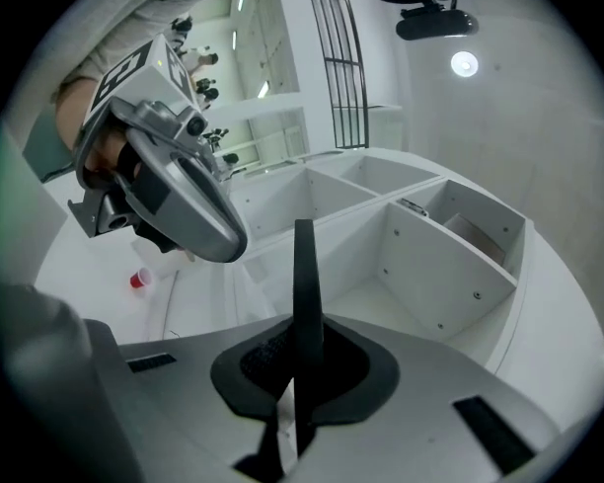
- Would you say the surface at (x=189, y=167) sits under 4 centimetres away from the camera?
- No.
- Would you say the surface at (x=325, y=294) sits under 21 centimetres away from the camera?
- No.
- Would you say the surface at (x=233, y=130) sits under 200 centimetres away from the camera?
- No.
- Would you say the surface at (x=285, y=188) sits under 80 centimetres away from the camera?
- Yes.
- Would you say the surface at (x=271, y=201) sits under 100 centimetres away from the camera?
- Yes.
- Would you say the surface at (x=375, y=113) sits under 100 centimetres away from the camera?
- No.
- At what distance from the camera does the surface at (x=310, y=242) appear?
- 11.9 centimetres.
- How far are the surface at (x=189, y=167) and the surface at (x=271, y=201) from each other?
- 53.6 centimetres.
